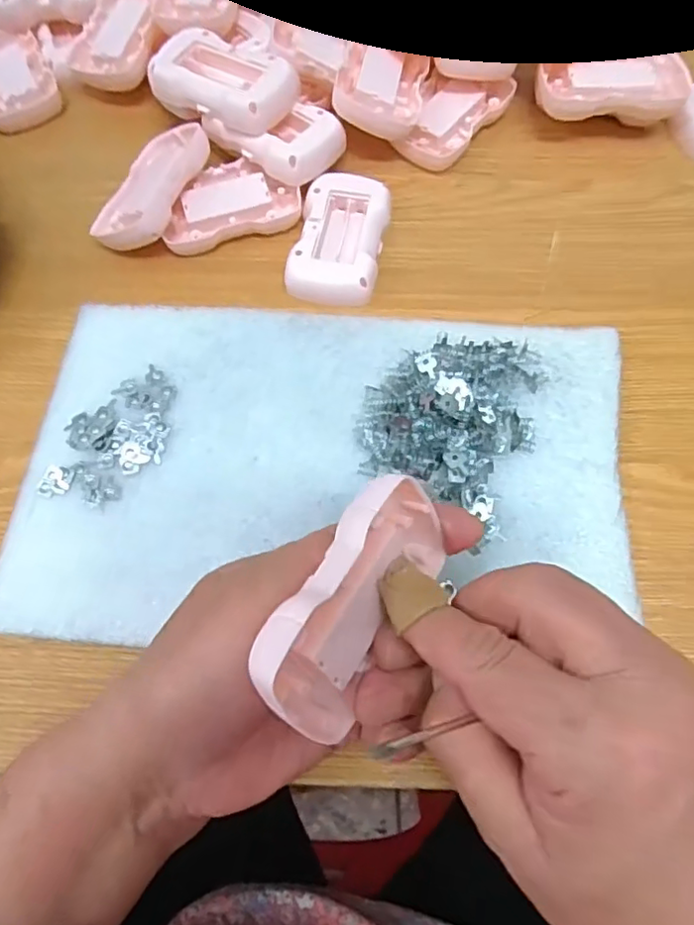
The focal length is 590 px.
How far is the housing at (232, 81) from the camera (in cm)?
36.5
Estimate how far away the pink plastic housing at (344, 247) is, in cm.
35.4
